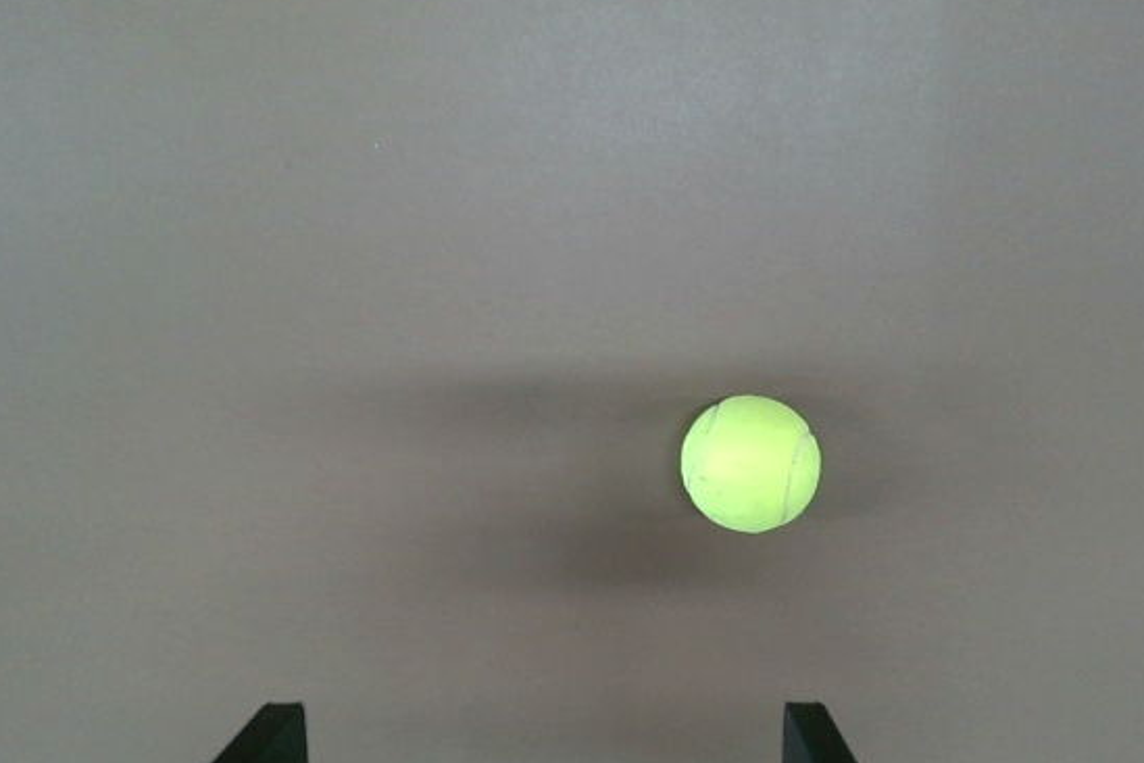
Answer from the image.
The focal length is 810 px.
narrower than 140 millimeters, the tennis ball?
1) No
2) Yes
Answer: 2
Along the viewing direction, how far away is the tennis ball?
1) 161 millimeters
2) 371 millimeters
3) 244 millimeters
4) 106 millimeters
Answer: 2
